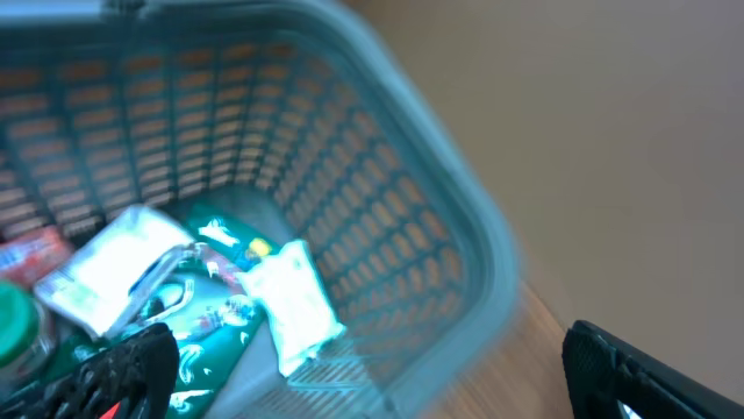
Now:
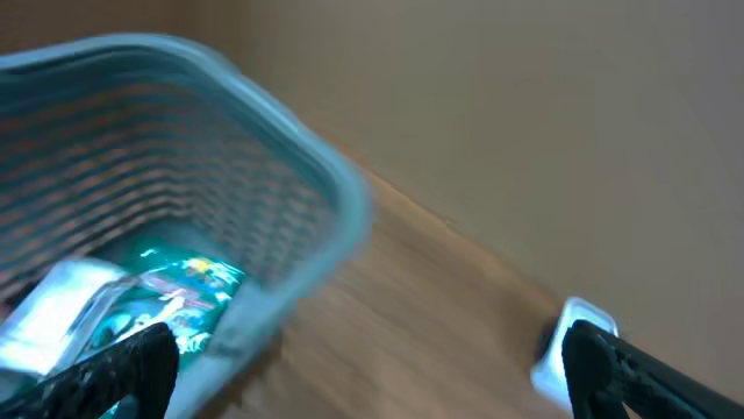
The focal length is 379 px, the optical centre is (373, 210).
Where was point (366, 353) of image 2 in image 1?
hidden
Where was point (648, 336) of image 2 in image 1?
out of view
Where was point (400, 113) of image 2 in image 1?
[511, 140]
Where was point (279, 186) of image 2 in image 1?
[404, 208]
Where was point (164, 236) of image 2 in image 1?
[240, 202]
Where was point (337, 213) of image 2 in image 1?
[480, 274]
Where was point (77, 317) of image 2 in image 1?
[140, 276]
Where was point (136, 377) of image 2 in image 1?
on the gripper
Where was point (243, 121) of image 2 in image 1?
[390, 126]
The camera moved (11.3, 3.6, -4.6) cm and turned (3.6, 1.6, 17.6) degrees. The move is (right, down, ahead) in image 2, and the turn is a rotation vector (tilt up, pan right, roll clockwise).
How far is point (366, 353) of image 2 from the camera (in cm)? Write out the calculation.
In image 1: hidden, so can't triangulate
Depth ≈ 52.9 cm
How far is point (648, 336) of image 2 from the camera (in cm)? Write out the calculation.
In image 1: out of view, so can't triangulate
Depth ≈ 62.8 cm
